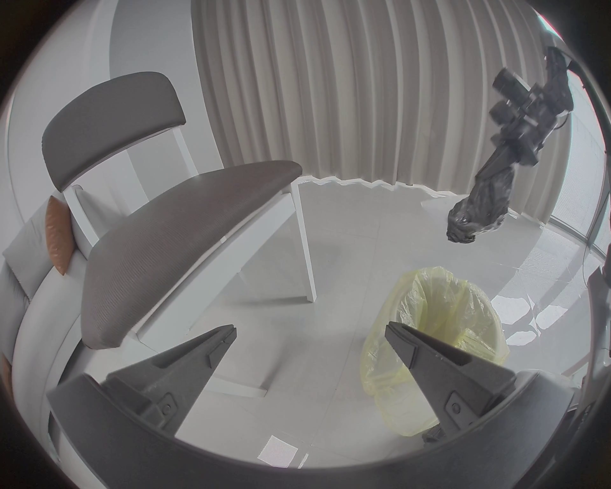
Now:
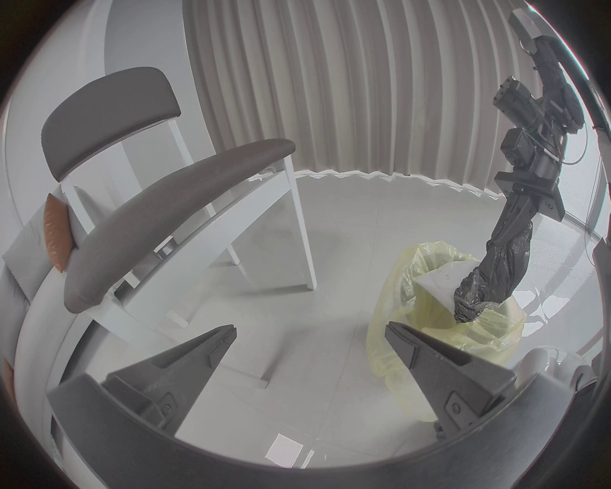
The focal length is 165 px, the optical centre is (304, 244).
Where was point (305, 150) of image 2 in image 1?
[309, 156]
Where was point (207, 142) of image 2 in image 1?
[212, 145]
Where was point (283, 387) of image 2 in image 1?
[281, 396]
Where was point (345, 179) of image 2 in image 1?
[348, 187]
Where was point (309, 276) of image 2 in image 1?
[309, 288]
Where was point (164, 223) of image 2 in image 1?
[174, 265]
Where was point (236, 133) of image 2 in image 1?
[240, 137]
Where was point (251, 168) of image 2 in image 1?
[256, 198]
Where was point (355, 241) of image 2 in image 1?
[356, 253]
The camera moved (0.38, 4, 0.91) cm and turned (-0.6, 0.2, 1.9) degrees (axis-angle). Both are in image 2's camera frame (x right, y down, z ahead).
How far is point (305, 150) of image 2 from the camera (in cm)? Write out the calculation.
Match in image 1: (309, 156)
Lens distortion: too large to triangulate
Estimated depth ≈ 130.5 cm
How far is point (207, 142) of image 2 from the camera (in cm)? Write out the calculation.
Match in image 1: (212, 145)
Lens distortion: too large to triangulate
Estimated depth ≈ 145.5 cm
